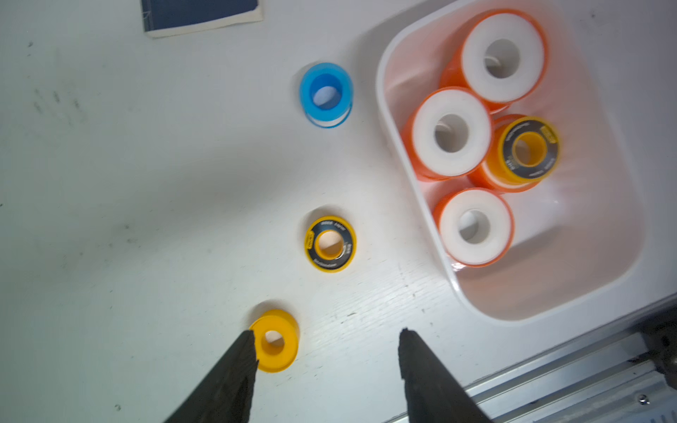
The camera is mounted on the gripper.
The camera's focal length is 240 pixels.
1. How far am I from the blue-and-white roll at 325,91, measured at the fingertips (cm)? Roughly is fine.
The fingertips are 23 centimetres from the blue-and-white roll at 325,91.
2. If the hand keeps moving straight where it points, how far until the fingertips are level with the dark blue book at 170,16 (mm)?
Around 251 millimetres forward.
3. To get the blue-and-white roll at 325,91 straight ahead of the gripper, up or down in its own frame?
In gripper coordinates, pointing straight at the blue-and-white roll at 325,91 requires the gripper to move up.
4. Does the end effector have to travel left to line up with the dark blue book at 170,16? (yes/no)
yes
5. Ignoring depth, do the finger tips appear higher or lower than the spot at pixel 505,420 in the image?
In the image, the finger tips appear higher than the spot at pixel 505,420.
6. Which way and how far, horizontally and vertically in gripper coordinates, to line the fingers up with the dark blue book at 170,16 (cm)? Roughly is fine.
Aligning the claw with the dark blue book at 170,16 in the end effector's frame takes 18 centimetres left and 15 centimetres up.
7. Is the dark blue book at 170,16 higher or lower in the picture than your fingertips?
The dark blue book at 170,16 is higher in the picture.
